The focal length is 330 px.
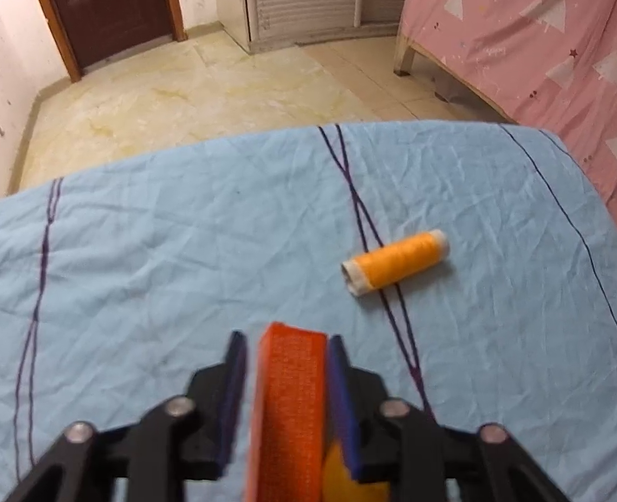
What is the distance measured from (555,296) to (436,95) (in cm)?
175.2

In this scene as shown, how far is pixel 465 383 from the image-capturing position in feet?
0.46

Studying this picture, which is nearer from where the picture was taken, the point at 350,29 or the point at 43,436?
the point at 43,436

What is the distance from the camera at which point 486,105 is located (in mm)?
1448

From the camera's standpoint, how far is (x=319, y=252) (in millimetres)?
173

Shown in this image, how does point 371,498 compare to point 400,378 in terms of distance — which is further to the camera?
point 400,378

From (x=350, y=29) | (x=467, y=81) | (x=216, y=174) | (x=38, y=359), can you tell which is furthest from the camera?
(x=350, y=29)

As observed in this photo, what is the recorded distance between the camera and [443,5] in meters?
1.14

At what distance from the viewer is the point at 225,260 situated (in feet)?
0.55

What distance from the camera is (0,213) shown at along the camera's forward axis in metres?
0.18

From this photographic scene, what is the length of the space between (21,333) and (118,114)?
1758mm

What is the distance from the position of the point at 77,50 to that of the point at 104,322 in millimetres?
2541

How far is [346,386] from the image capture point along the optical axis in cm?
8.8

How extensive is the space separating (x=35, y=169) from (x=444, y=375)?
1.92m

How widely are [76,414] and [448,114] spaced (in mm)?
1792

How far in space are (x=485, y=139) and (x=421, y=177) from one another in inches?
3.38

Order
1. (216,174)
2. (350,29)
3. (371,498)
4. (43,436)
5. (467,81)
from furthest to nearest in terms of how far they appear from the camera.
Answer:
(350,29) > (467,81) > (216,174) > (43,436) > (371,498)

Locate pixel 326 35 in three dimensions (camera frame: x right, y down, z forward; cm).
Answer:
(13.9, -140.4, 185.0)

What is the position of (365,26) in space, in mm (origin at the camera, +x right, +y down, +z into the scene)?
(413, -1535, 1893)

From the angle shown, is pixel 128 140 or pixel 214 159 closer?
pixel 214 159

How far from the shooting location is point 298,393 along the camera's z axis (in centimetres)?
10.9

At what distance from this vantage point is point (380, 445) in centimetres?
6.9

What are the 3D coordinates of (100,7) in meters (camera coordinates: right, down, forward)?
(-1.338, -1.663, 1.452)
